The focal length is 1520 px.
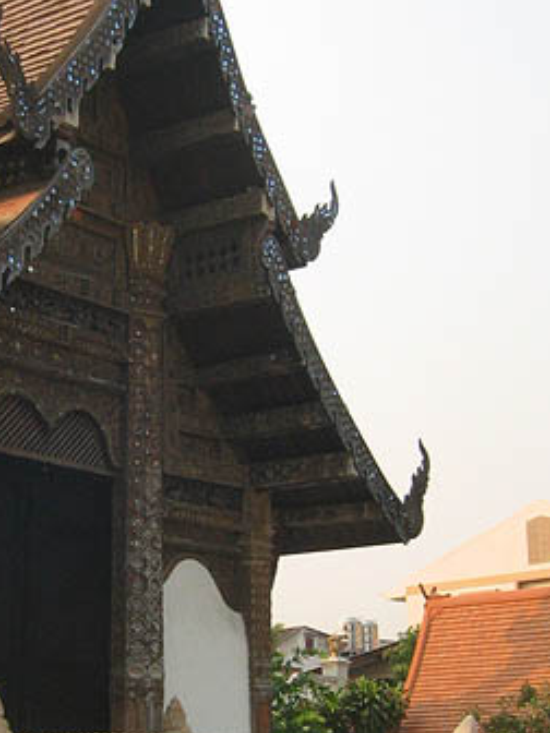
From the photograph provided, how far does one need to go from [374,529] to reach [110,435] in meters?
2.34

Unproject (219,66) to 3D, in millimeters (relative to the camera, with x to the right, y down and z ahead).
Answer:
(-349, -1862, 9527)

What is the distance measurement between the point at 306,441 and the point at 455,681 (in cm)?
1016

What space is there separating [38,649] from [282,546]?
201cm

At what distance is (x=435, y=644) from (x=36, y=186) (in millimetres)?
13574

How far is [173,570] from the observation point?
10088mm

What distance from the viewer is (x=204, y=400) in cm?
1044

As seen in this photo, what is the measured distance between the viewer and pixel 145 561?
937 cm

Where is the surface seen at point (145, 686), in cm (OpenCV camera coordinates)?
(-80, 196, 922)

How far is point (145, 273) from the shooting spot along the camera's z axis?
32.0 feet

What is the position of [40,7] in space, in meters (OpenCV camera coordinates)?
(-1.46, -2.23, 9.47)

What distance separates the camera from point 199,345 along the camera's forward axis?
1032cm

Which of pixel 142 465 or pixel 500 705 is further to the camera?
pixel 500 705

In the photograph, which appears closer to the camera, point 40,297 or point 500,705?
point 40,297

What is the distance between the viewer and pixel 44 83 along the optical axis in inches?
317

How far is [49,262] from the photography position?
30.4 feet

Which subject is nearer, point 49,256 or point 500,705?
point 49,256

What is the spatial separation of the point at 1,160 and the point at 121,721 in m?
3.41

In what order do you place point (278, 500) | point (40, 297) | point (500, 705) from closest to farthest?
1. point (40, 297)
2. point (278, 500)
3. point (500, 705)

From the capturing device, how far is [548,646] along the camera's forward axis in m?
19.2

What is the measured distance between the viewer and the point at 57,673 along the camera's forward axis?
1002 cm

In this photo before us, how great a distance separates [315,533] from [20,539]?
2.17m

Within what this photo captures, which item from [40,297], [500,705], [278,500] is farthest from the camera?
[500,705]
